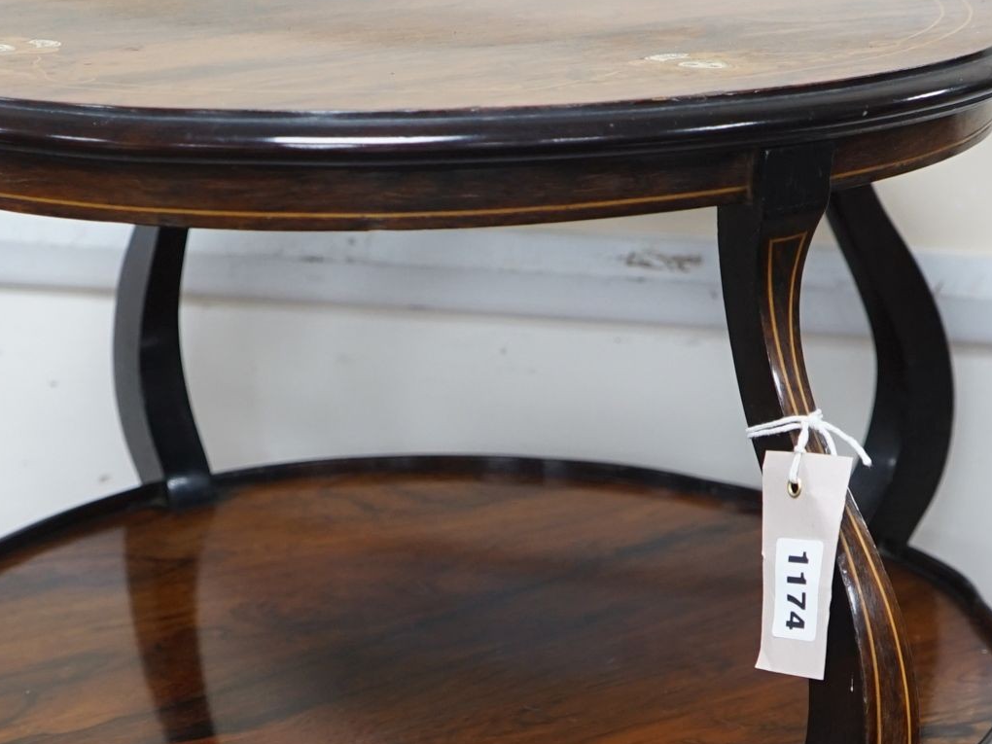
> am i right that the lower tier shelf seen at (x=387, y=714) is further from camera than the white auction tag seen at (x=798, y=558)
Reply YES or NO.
YES
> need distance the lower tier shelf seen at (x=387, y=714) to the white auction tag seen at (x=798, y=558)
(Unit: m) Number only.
0.253
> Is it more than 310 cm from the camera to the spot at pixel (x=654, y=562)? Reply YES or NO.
NO
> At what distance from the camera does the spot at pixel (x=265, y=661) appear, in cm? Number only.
142.4
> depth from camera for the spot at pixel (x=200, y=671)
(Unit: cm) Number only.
141.4
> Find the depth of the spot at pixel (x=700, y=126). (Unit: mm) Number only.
1118
